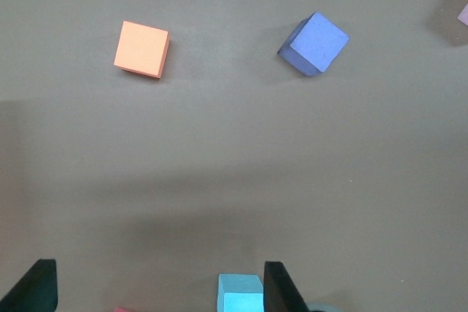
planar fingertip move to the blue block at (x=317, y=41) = 7 inches right, 6 inches up
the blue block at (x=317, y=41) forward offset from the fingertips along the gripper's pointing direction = 12 inches
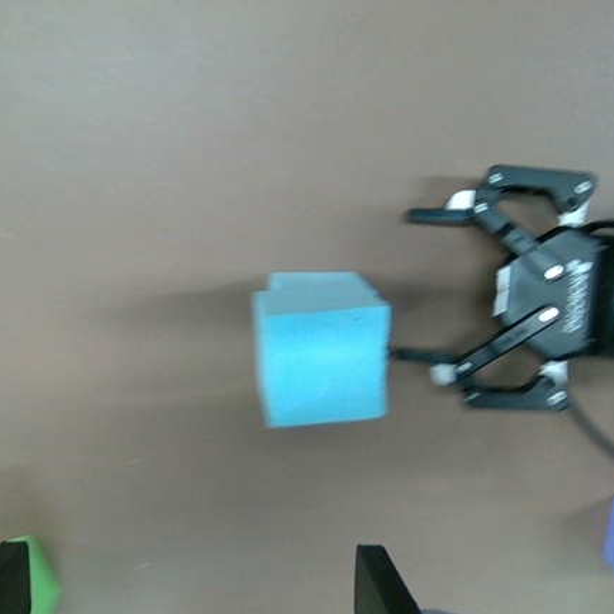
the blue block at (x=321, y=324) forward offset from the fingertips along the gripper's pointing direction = 5 inches
